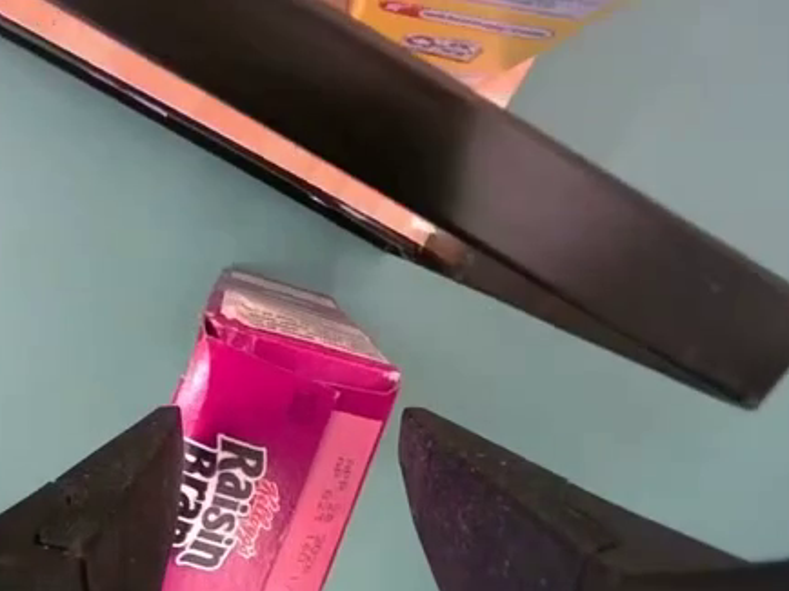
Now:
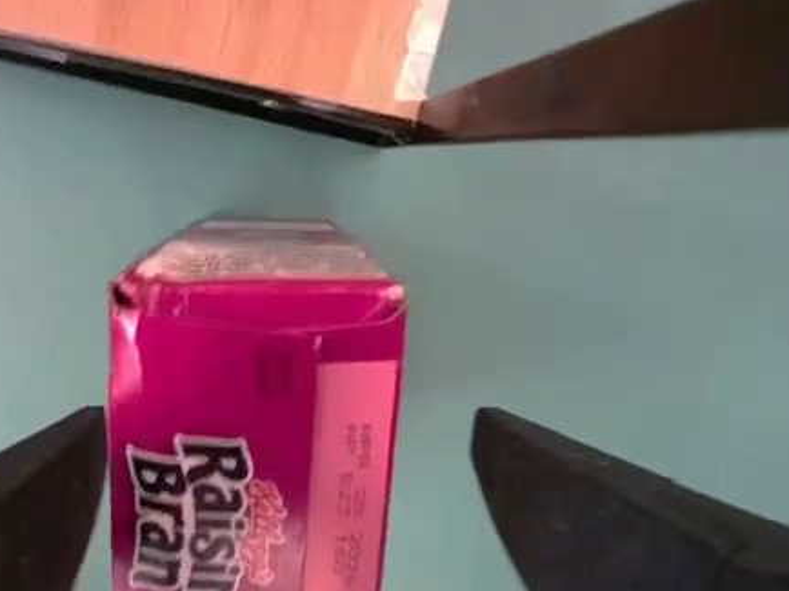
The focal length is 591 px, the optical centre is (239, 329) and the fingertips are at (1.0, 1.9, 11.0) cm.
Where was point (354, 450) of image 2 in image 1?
[338, 476]
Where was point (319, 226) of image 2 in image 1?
[324, 301]
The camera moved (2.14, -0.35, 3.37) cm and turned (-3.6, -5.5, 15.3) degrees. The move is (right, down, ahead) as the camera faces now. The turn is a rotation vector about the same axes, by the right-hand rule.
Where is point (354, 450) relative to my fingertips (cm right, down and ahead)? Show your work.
In image 1: (338, 476)
Lens distortion: small
Corrected for the turn = (338, 476) rotated by (3.6, 5.5, -15.3) degrees = (426, 401)
Parallax in x = 426 - 354 = 72 px
Pixels from centre = 426 - 239 = 187 px
Depth = (focal length · move right - pixels from centre · move ahead) / parallax = (591 · 2.14 - 187 · 3.37) / 72 = (1264.74 - 630.19) / 72 = 634.55 / 72 = 8.8 cm
Right of the camera = (x - centre x) · depth / focal length = (354 - 239) · 8.8 / 591 = 1.7 cm
Down from the camera = (y - centre y) · depth / focal length = (450 - 329) · 8.8 / 591 = 1.8 cm
Offset = (right, down, depth) - fingertips = (1.7, 1.8, 8.8) - (1.0, 1.9, 11.0) = (0.7, -0.1, -2.2) cm
If I closed now, would that point be between the fingertips? yes
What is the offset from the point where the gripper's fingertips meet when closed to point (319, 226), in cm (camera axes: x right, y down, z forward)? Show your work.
In image 1: (324, 301)
Lens distortion: small
Corrected for the turn = (324, 301) rotated by (3.6, 5.5, -15.3) degrees = (367, 234)
Parallax in x = 367 - 319 = 48 px
Pixels from centre = 367 - 239 = 128 px
Depth = (focal length · move right - pixels from centre · move ahead) / parallax = (591 · 2.14 - 128 · 3.37) / 48 = (1264.74 - 431.36) / 48 = 833.38 / 48 = 17.4 cm
Right of the camera = (x - centre x) · depth / focal length = (319 - 239) · 17.4 / 591 = 2.4 cm
Down from the camera = (y - centre y) · depth / focal length = (226 - 329) · 17.4 / 591 = -3.0 cm
Offset = (right, down, depth) - fingertips = (2.4, -3.0, 17.4) - (1.0, 1.9, 11.0) = (1.4, -4.9, 6.4) cm
If I closed now, would that point be between the fingertips? no
